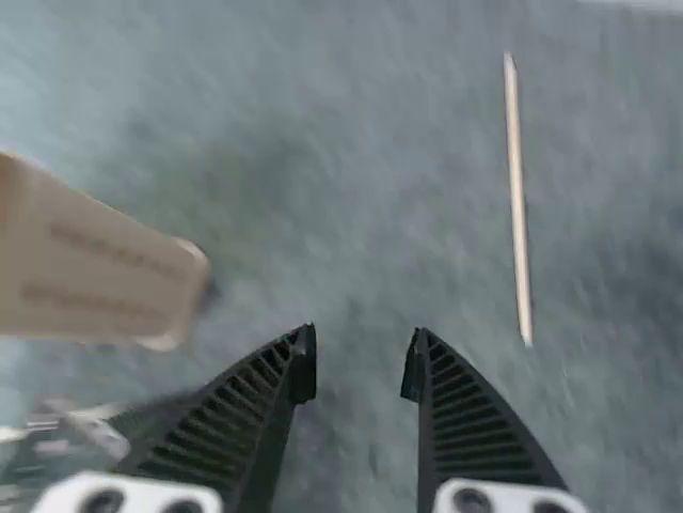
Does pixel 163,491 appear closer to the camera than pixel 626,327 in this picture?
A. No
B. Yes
B.

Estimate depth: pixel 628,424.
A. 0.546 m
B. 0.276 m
B.

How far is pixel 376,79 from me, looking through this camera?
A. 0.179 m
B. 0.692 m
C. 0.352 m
C.

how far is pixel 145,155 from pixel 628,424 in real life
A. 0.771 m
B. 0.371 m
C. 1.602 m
B.

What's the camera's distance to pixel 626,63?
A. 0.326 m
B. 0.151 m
A.

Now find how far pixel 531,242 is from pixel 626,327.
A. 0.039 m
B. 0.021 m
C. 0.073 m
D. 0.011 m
C.

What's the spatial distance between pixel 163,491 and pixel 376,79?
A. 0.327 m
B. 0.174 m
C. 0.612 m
A.

